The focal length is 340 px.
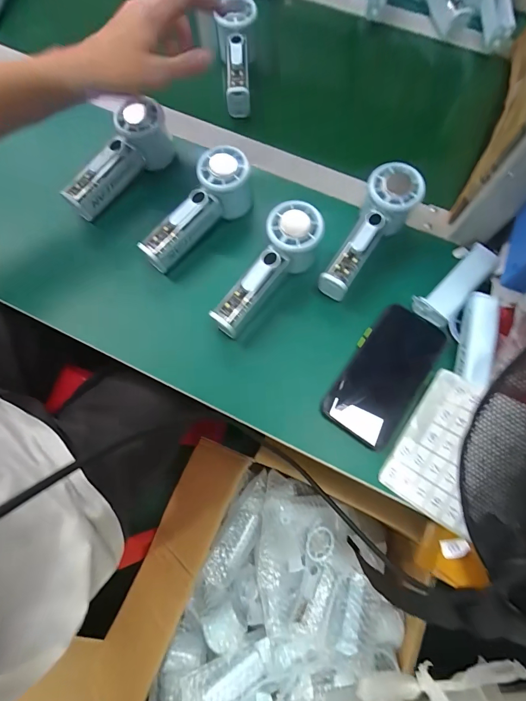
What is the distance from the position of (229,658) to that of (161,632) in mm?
129

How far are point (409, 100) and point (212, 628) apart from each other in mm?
1382

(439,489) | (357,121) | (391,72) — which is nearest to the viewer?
(439,489)

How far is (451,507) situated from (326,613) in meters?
0.35

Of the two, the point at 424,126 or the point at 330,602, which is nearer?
the point at 330,602

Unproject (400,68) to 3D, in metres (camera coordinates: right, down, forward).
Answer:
(0.355, -0.727, 0.877)

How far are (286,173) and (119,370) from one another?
0.35 meters

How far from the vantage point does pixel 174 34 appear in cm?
31.3

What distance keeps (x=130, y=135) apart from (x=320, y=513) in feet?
2.10

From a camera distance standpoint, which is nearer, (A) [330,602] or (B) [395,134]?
(A) [330,602]

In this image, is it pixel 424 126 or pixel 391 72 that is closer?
pixel 391 72

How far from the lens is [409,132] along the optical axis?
113.1 centimetres

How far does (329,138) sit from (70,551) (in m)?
1.25

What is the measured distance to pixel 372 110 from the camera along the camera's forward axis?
3.380ft

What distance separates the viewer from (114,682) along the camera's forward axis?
0.61 meters

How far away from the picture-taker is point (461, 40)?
50.6 centimetres

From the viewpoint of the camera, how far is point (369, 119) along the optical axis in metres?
1.07

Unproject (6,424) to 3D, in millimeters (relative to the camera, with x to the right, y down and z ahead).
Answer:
(-288, 83, 382)

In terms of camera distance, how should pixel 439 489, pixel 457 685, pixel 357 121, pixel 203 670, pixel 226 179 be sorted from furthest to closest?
pixel 357 121
pixel 203 670
pixel 457 685
pixel 226 179
pixel 439 489

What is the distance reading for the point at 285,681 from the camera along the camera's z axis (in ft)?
1.69

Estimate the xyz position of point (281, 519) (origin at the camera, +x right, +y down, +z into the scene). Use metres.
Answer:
(0.032, 0.298, 0.600)

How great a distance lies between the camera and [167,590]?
0.62m

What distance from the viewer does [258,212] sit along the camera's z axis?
40.0cm
